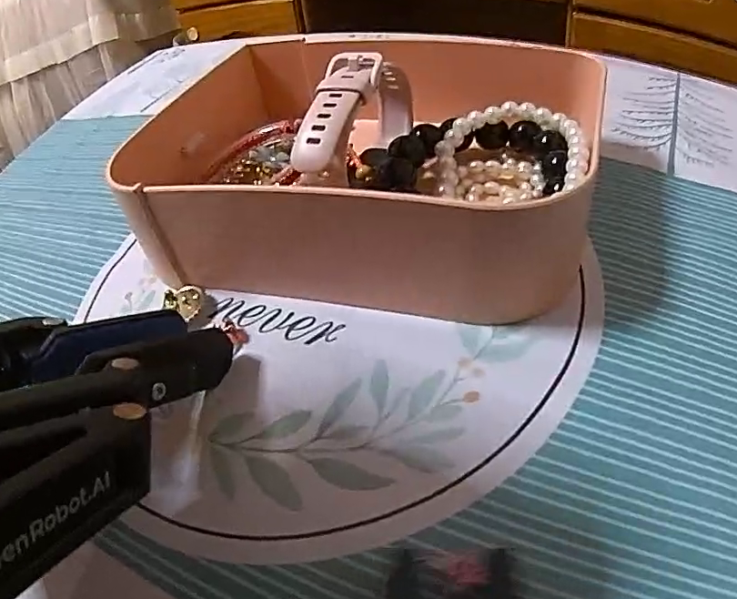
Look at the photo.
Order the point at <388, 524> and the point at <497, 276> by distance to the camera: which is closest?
point at <388, 524>

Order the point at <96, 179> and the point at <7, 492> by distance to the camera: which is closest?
point at <7, 492>

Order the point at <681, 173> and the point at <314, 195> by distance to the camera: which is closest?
point at <314, 195>

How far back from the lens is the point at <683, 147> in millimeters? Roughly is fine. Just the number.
235

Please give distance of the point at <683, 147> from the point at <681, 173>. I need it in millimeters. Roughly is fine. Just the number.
25

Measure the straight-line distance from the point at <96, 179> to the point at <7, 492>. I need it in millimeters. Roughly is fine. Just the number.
276

